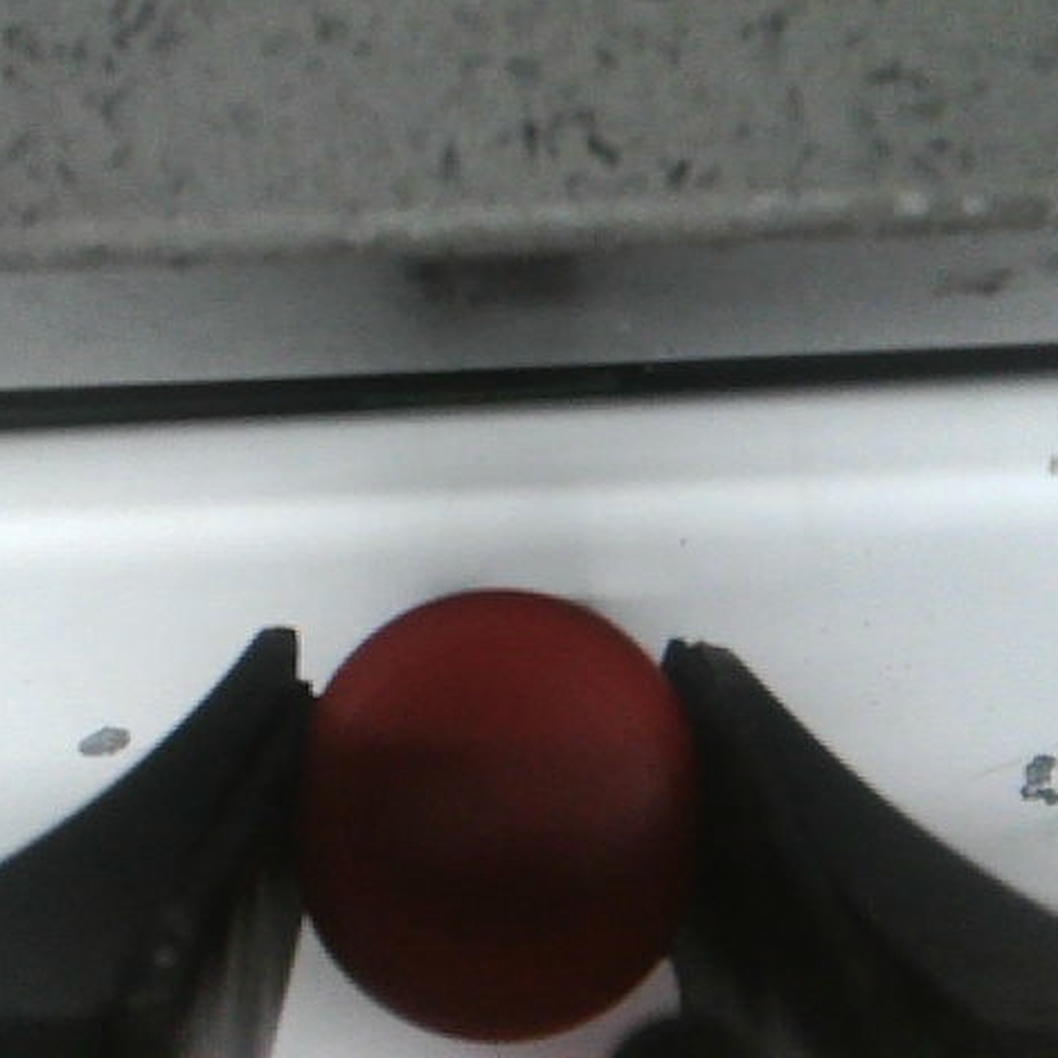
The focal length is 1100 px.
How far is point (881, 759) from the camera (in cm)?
17.4
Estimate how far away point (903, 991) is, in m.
0.067
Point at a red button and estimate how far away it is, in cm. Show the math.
Pixel: (500, 777)
Opposite edges: (302, 806), (693, 824)
Size in pixels = √((693 - 302)² + (824 - 806)²) = 391 px
True size ≈ 3.5 cm
Distance from the camera = focal length × true size / size in pixels = 1100 × 3.5 / 391 = 9.8 cm
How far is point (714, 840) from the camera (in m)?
0.100
